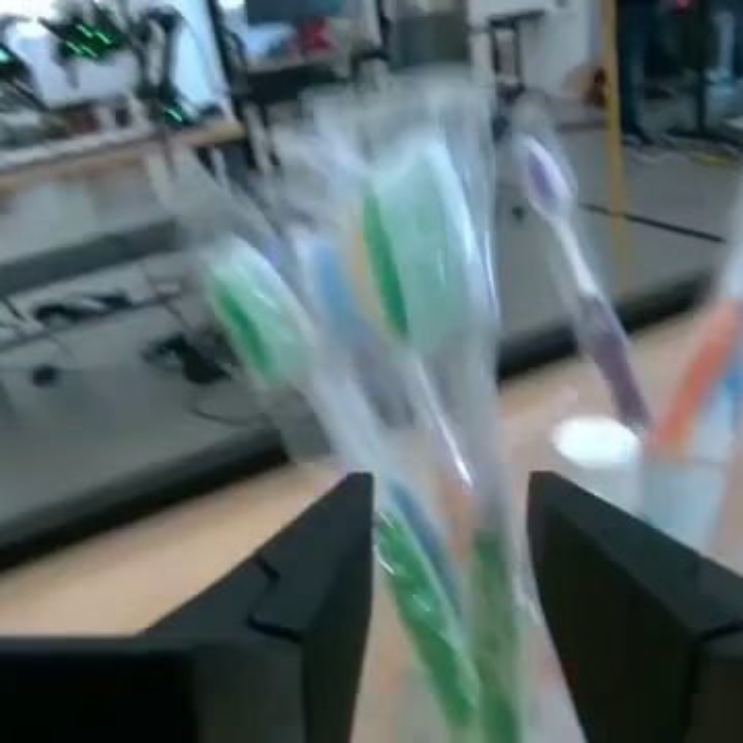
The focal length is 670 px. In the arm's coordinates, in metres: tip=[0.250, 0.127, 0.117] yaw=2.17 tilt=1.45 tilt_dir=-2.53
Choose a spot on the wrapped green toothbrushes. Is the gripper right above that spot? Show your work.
Wrapped green toothbrushes: pixel (438, 578)
Going straight down, the gripper lands at: (459, 666)
Gap right in the picture ≈ -0.003 m
Gap up in the picture ≈ 0.010 m
Picture right, in the arm's axes = (cos(yaw), sin(yaw)) = (cos(2.17), sin(2.17)) = (-0.564, 0.826)
Picture up, in the arm's axes = (-sin(yaw), cos(yaw)) = (-0.826, -0.564)
Move = gap right · picture right + gap up · picture up = -0.003 · (-0.564, 0.826) + 0.010 · (-0.826, -0.564) = (-0.007, -0.008) m
Target = tip + move = (0.250, 0.127) + (-0.007, -0.008) = (0.243, 0.119) m
Distance to move = √((-0.007)² + (-0.008)²) = 0.011 m
Lined up (within 0.02 m)? 0.011 < 0.02, so yes
